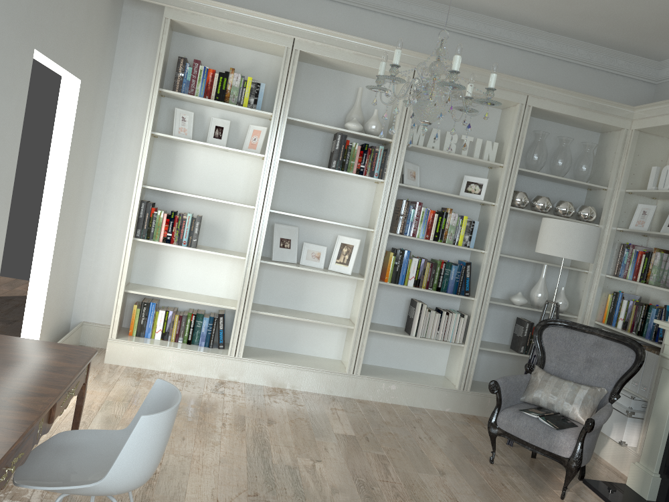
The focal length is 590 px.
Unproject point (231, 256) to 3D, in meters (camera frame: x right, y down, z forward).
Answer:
(-0.81, 0.04, 4.65)

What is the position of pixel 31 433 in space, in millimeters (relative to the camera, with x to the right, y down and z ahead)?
(-963, 579, 1877)

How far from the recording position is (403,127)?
4.74 metres

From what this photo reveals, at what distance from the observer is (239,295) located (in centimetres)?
464

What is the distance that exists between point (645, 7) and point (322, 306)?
11.0 feet

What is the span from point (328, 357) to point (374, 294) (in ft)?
2.60

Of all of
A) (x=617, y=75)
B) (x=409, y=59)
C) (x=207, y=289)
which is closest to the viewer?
(x=409, y=59)

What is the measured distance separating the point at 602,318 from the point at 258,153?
325 centimetres

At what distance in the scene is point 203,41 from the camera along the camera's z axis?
4.77m

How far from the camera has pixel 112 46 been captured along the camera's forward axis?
453 centimetres

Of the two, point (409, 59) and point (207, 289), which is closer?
point (409, 59)

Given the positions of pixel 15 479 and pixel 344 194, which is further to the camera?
pixel 344 194

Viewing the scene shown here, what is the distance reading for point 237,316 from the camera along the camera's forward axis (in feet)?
15.3

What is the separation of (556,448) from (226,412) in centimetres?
215

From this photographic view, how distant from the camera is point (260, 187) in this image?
4584mm

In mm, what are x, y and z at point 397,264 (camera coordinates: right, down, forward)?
(522, 113, 4901)

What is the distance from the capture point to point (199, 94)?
4599 millimetres

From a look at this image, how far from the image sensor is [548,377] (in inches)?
163

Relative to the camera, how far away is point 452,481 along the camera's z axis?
12.0 ft

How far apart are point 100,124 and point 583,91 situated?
4.13 m

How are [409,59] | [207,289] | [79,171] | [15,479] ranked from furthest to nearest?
[207,289] > [409,59] > [79,171] > [15,479]

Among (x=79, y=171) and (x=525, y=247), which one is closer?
(x=79, y=171)

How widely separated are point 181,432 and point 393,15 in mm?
3647
